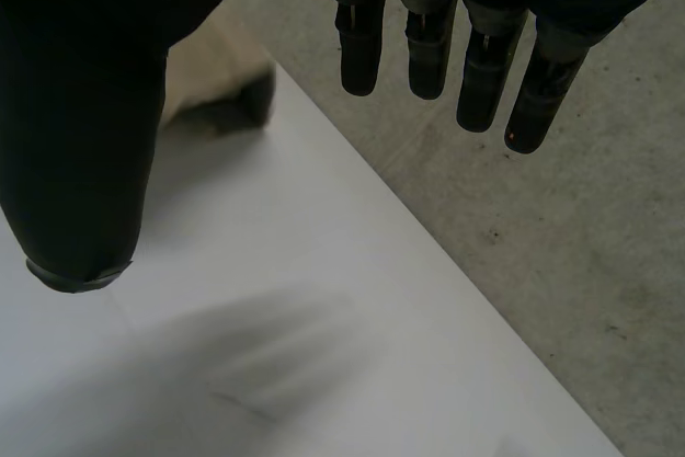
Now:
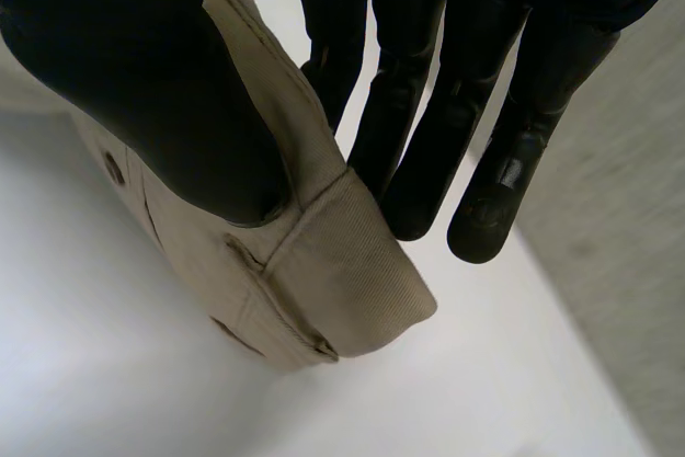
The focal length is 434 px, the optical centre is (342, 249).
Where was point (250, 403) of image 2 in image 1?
[203, 450]
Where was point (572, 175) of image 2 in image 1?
[480, 153]
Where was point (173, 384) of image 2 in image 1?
[76, 447]
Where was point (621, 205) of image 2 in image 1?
[532, 173]
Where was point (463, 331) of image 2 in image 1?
[421, 321]
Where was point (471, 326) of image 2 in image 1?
[427, 314]
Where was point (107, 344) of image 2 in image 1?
out of view
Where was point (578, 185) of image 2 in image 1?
[487, 162]
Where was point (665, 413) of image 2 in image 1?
[616, 365]
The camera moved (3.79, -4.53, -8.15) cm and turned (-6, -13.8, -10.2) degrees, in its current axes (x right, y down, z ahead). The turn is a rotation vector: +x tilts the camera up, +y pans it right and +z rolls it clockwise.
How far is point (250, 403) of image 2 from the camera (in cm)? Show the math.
Match in image 1: (203, 450)
Lens distortion: small
Without the rotation = (203, 450) rotated by (6, 13.8, 10.2) degrees = (288, 372)
Shift in x = 288 - 250 = 38 px
Pixels from centre = 288 - 342 = -54 px
Depth = (focal length * move right - pixels from centre * move ahead) / shift = (434 * 3.79 - (-54) * (-8.15)) / 38 = (1644.86 - 440.1) / 38 = 1204.76 / 38 = 31.7 cm
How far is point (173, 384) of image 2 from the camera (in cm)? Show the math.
Match in image 1: (76, 447)
Lens distortion: small
Without the rotation = (76, 447) rotated by (6, 13.8, 10.2) degrees = (187, 342)
Shift in y = 342 - 384 = -42 px
Pixels from centre = 342 - 249 = 93 px
Depth = (focal length * move down - pixels from centre * move ahead) / shift = (434 * (-4.53) - 93 * (-8.15)) / (-42) = (-1966.02 - (-757.95)) / (-42) = -1208.07 / (-42) = 28.8 cm
